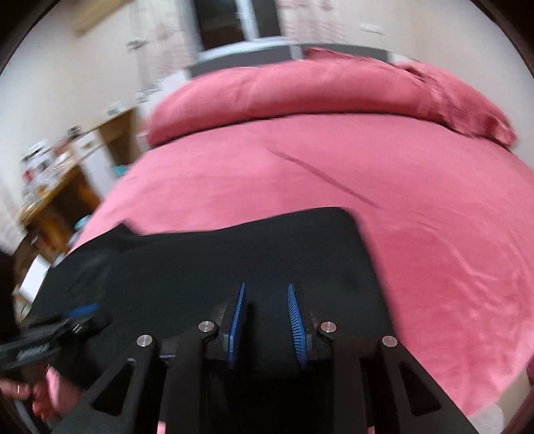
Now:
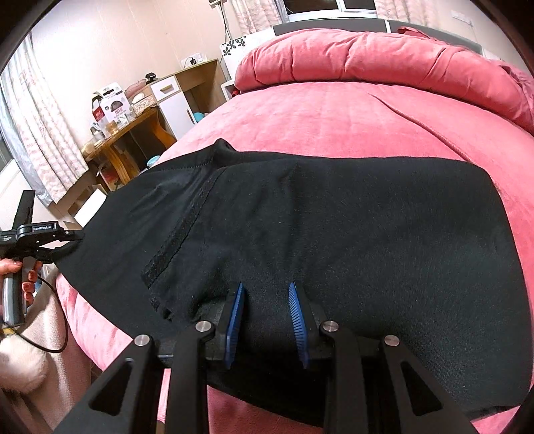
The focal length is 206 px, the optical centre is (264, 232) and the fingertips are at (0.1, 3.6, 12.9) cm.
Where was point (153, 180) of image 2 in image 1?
[78, 263]
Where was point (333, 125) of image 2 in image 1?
[217, 184]
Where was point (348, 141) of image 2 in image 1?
[226, 202]
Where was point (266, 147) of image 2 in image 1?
[160, 219]
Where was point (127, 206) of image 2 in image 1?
[63, 286]
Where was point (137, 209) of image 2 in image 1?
[71, 289]
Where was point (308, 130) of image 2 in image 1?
[196, 194]
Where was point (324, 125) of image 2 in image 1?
[210, 186]
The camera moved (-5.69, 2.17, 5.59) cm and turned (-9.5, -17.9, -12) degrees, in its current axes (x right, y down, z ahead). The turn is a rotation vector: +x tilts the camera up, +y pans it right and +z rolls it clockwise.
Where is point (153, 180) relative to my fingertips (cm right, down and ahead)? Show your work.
Match in image 1: (78, 263)
Lens distortion: too large to triangulate
Depth ~ 25.8 cm
Right of the camera ~ -16.0 cm
Down from the camera ~ -7.5 cm
From the fingertips = (right, down, depth) - fingertips = (-16.0, -7.5, 25.8) - (0.1, 3.6, 12.9) = (-16.1, -11.1, 12.9) cm
Between the fingers? no
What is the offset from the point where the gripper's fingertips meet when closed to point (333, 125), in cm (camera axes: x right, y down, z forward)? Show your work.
Match in image 1: (217, 184)
Lens distortion: too large to triangulate
Depth ~ 26.6 cm
Right of the camera ~ 10.3 cm
Down from the camera ~ -16.1 cm
From the fingertips = (right, down, depth) - fingertips = (10.3, -16.1, 26.6) - (0.1, 3.6, 12.9) = (10.2, -19.7, 13.7) cm
Between the fingers? no
